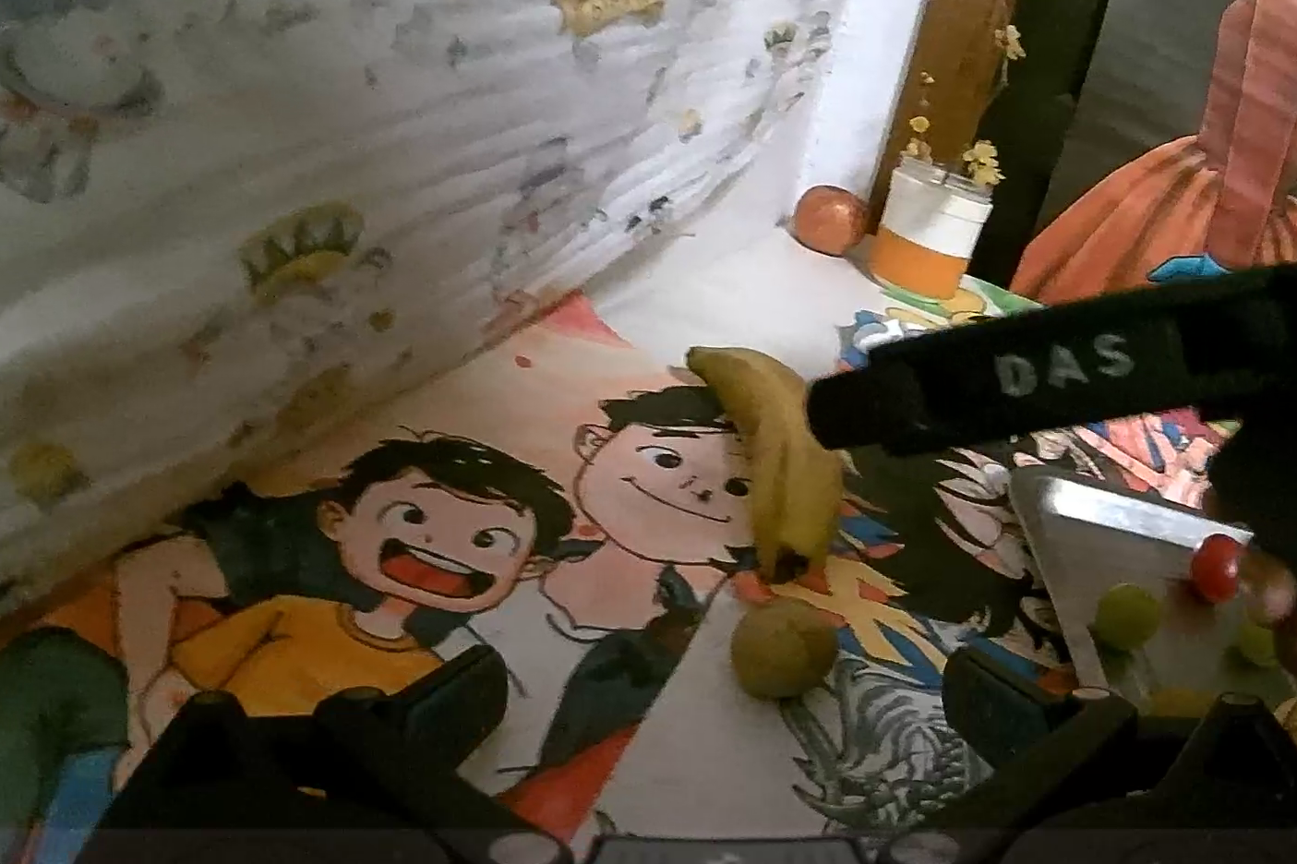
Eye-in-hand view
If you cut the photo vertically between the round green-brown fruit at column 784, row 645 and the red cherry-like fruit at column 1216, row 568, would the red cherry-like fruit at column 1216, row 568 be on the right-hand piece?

Yes.

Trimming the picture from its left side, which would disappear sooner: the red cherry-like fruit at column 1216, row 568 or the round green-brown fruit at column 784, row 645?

The round green-brown fruit.

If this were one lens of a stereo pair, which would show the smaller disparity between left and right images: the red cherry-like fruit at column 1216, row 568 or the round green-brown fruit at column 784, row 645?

The red cherry-like fruit.

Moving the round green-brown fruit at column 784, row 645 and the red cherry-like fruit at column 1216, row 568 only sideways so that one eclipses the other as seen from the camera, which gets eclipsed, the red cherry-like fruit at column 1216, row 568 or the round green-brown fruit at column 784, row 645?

The red cherry-like fruit.

